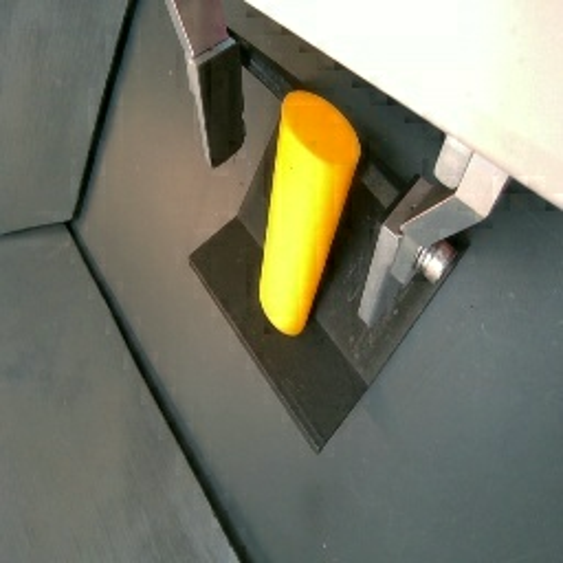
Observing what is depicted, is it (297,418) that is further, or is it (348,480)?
(348,480)

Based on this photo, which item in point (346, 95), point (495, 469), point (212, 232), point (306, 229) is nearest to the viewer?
point (306, 229)

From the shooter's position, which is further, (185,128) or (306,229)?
(185,128)

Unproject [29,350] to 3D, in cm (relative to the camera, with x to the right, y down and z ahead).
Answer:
(-22.8, 4.8, 31.5)

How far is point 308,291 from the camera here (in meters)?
0.174

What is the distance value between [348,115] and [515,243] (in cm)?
9.9

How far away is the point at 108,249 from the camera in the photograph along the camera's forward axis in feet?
1.094

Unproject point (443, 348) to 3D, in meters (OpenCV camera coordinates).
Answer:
(0.087, 0.026, 0.178)

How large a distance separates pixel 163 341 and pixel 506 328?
0.817ft

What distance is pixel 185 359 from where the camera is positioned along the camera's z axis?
28.5 cm

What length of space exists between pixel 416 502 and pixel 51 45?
375 mm

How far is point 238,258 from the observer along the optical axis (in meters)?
0.223

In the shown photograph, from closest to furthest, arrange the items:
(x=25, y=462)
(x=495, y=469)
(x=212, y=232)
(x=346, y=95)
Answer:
(x=495, y=469), (x=346, y=95), (x=212, y=232), (x=25, y=462)

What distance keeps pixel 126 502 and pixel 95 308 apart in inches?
5.45

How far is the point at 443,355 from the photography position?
17.8 centimetres

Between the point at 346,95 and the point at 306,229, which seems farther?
the point at 346,95

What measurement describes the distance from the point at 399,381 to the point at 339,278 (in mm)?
54

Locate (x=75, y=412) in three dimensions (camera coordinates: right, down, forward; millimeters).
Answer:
(-172, 85, 294)

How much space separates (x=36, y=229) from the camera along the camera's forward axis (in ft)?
1.194

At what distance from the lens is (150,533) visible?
0.855ft

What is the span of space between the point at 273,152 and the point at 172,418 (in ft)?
0.636

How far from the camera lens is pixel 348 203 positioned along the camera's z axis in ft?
0.631

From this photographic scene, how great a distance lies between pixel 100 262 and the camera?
1.129 feet
